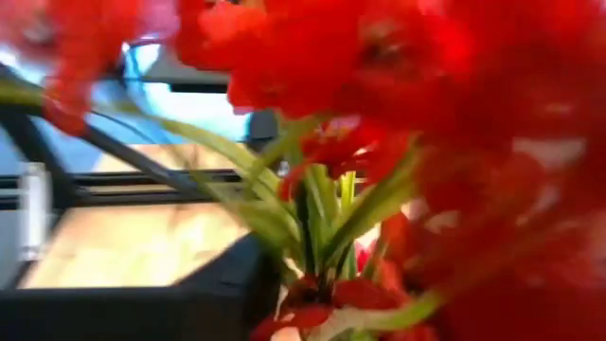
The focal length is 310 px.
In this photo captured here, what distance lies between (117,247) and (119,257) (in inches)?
0.81

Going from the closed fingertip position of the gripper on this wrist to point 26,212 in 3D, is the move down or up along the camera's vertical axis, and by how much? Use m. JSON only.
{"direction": "down", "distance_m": 0.047}

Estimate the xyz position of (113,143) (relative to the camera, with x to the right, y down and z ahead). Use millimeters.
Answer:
(-305, -43, 479)

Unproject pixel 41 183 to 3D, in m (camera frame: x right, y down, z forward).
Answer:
(-0.429, 0.020, 0.489)

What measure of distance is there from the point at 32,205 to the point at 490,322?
2.087 ft

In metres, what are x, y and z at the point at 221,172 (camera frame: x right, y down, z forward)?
(-0.172, 0.004, 0.609)

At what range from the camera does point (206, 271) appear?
0.213 ft

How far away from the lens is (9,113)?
0.42 meters

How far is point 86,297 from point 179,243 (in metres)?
0.52

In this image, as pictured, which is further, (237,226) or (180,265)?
(237,226)

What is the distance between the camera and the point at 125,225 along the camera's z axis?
52.8cm

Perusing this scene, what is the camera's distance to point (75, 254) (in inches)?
18.99

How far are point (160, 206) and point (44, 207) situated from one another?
0.568 ft

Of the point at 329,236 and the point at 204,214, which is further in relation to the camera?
the point at 204,214

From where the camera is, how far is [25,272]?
0.45m

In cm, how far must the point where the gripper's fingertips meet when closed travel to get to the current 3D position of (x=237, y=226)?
46.0

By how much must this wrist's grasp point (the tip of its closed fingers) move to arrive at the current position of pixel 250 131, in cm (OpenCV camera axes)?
(-10.2, -8.2, 38.2)

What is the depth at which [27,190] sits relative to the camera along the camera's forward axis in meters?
0.48

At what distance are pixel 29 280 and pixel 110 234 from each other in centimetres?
11.4

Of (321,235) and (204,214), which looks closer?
(321,235)

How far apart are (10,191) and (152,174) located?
27.4cm

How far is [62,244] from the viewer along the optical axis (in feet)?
1.61

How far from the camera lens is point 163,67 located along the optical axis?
851mm

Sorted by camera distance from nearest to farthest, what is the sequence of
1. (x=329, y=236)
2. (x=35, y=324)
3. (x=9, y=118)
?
(x=35, y=324)
(x=329, y=236)
(x=9, y=118)

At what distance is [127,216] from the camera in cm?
54.4

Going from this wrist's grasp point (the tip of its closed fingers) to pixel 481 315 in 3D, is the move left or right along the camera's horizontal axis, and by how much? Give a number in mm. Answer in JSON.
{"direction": "right", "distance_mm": 21}

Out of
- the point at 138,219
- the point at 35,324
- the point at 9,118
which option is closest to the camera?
the point at 35,324
